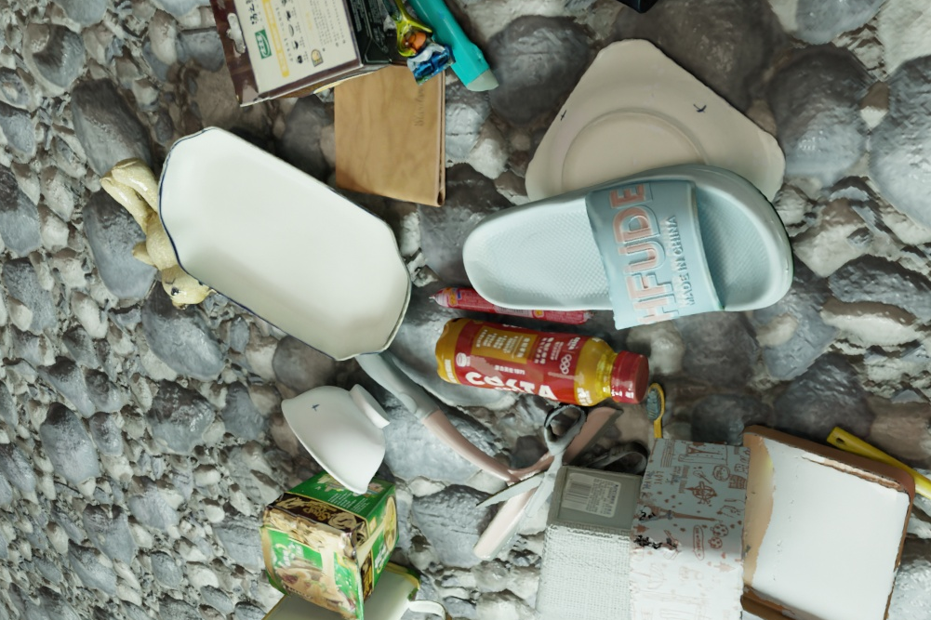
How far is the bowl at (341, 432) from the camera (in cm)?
82.1
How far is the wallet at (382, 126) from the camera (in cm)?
70.7
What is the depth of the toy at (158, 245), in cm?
83.8
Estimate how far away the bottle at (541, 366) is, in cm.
70.8
